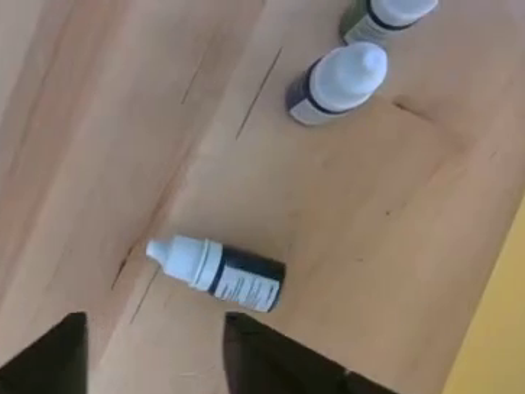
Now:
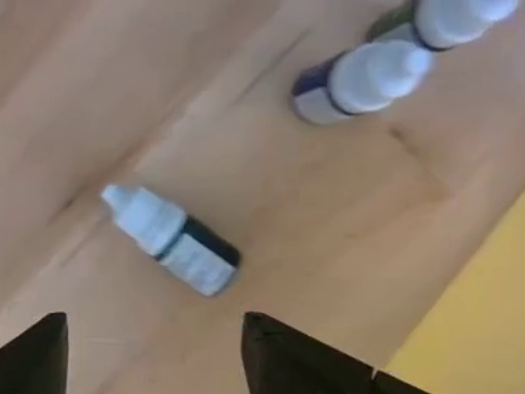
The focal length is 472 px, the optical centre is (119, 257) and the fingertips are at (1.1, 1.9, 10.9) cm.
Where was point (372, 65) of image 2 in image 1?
[338, 71]
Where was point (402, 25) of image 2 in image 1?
[365, 16]
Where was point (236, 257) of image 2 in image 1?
[280, 270]
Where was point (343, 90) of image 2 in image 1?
[325, 97]
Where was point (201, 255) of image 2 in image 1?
[246, 279]
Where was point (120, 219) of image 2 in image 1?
[167, 269]
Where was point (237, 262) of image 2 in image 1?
[282, 275]
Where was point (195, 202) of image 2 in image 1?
[230, 230]
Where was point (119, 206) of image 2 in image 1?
[162, 258]
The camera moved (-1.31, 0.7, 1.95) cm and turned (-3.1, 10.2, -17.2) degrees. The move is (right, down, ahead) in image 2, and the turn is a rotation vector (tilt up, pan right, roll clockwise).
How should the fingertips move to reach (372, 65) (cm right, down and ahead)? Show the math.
In image 1: (338, 71)
Lens distortion: small
Corrected for the turn = (338, 71) rotated by (3.1, -10.2, 17.2) degrees = (292, 114)
Disparity in x = 292 − 372 = -80 px
Pixels from centre = 292 − 119 = 173 px
Depth = (focal length × move right − pixels from centre × move ahead) ÷ disparity = (472 × (-1.31) − 173 × 1.95) ÷ (-80) = (-618.32 − 337.35) ÷ (-80) = -955.67 ÷ (-80) = 11.9 cm
Right of the camera = (x − centre x) × depth ÷ focal length = (372 − 119) × 11.9 ÷ 472 = 6.4 cm
Down from the camera = (y − centre y) × depth ÷ focal length = (65 − 257) × 11.9 ÷ 472 = -4.8 cm
From the fingertips = (right, down, depth) − fingertips = (6.4, -4.8, 11.9) − (1.1, 1.9, 10.9) = (5.3, -6.7, 1.0) cm
Between the fingers? no
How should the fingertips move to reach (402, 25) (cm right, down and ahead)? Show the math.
In image 1: (365, 16)
Lens distortion: small
Corrected for the turn = (365, 16) rotated by (3.1, -10.2, 17.2) degrees = (330, 73)
Disparity in x = 330 − 402 = -72 px
Pixels from centre = 330 − 119 = 211 px
Depth = (focal length × move right − pixels from centre × move ahead) ÷ disparity = (472 × (-1.31) − 211 × 1.95) ÷ (-72) = (-618.32 − 411.45) ÷ (-72) = -1029.77 ÷ (-72) = 14.3 cm
Right of the camera = (x − centre x) × depth ÷ focal length = (402 − 119) × 14.3 ÷ 472 = 8.6 cm
Down from the camera = (y − centre y) × depth ÷ focal length = (25 − 257) × 14.3 ÷ 472 = -7.0 cm
From the fingertips = (right, down, depth) − fingertips = (8.6, -7.0, 14.3) − (1.1, 1.9, 10.9) = (7.5, -8.9, 3.4) cm
Between the fingers? no
